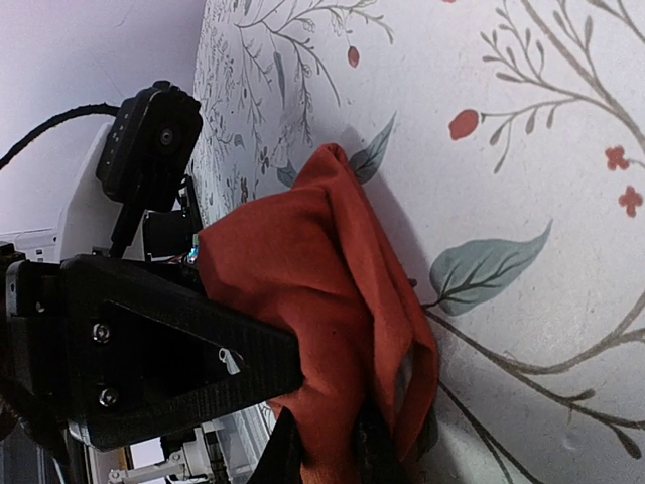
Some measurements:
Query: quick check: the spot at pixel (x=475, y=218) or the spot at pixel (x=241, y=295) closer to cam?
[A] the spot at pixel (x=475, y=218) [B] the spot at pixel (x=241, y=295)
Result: [A]
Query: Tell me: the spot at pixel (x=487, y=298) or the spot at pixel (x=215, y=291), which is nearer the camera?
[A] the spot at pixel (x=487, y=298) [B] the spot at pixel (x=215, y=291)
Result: [A]
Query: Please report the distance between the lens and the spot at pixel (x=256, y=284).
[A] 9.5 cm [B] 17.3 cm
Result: [A]
